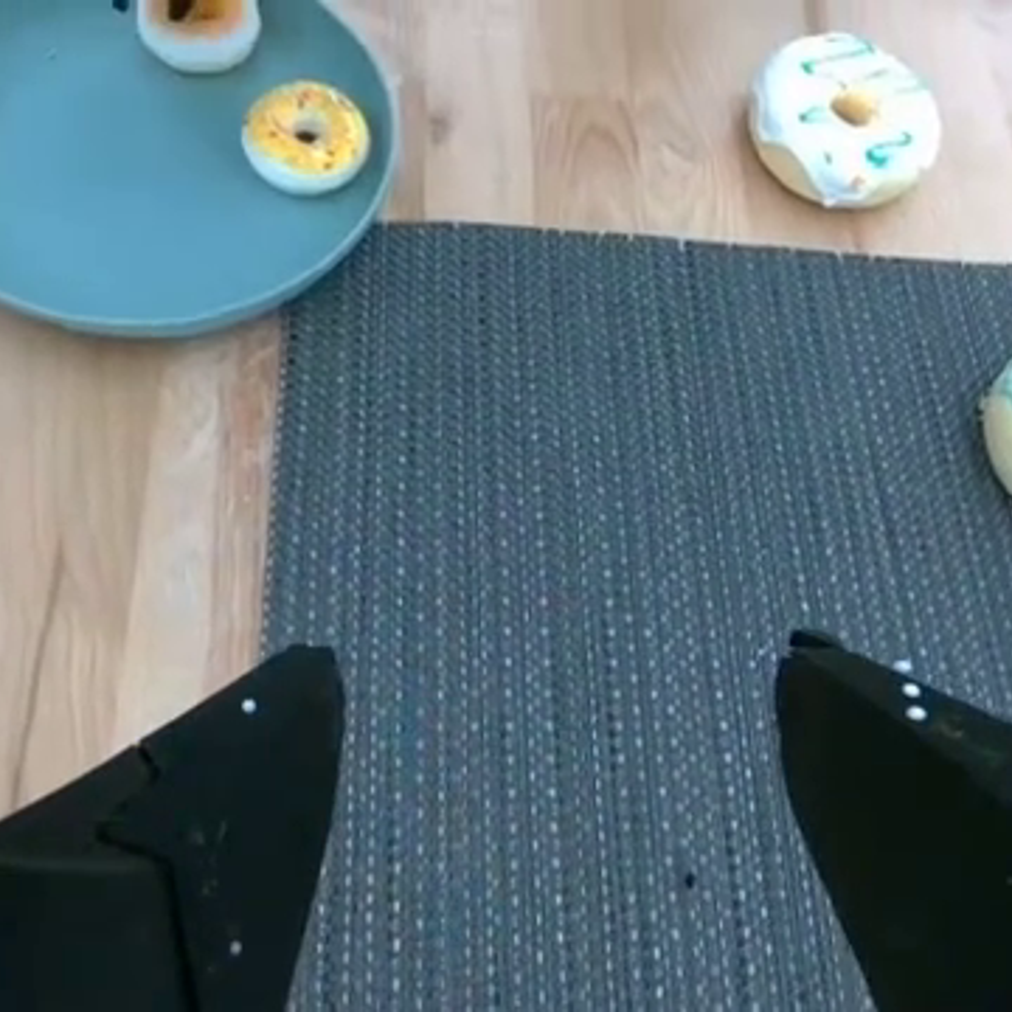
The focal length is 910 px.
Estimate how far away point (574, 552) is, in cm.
31.8
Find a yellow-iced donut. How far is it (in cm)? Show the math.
Location: (307, 139)
Opposite edges: (266, 97), (349, 181)
Apparent size = √((349 - 266)² + (181 - 97)²) = 118 px
Real size ≈ 4.7 cm
Depth = focal length · real size / apparent size = 910 · 4.7 / 118 = 36.2 cm
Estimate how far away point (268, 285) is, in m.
0.33
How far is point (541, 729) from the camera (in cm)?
29.3
